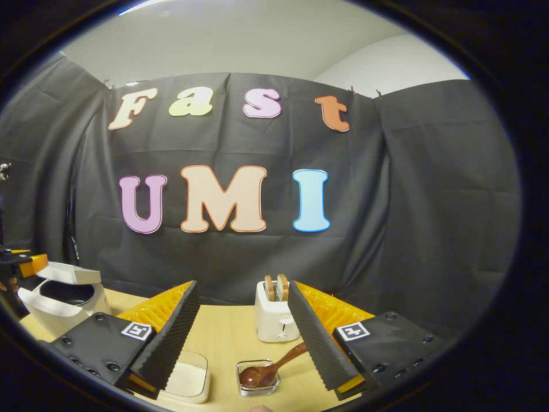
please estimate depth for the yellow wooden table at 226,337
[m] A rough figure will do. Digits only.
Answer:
0.42
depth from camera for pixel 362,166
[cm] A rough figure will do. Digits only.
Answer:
91
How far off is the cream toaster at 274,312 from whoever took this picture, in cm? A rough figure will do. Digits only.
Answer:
41
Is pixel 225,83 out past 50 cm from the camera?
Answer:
yes
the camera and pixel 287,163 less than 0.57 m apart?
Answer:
no
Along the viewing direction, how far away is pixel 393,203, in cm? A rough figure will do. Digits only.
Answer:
86
